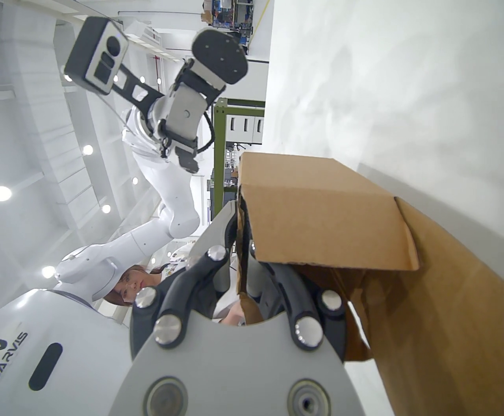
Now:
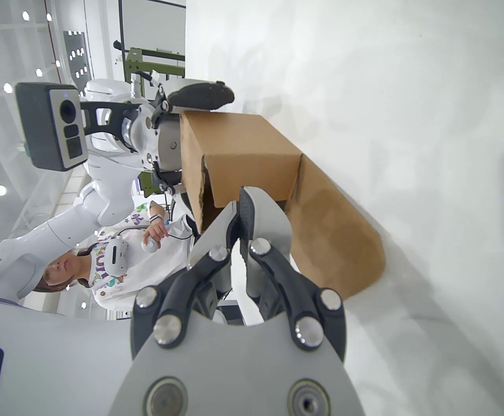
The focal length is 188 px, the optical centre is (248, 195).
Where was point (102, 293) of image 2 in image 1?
hidden
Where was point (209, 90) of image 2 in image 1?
moved
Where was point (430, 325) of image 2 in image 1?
out of view
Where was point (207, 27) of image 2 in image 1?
[291, 62]
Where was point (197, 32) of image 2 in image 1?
[281, 71]
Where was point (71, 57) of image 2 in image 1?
hidden
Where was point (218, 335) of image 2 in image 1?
on the gripper
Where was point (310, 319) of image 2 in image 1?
on the gripper
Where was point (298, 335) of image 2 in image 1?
on the gripper
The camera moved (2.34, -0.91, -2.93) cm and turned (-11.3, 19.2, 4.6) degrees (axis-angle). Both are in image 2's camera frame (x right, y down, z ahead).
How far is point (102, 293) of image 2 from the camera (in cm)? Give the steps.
In image 1: hidden, so can't triangulate
Depth ≈ 73.9 cm
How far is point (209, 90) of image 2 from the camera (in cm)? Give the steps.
In image 1: it moved, so can't triangulate
Depth ≈ 15.4 cm
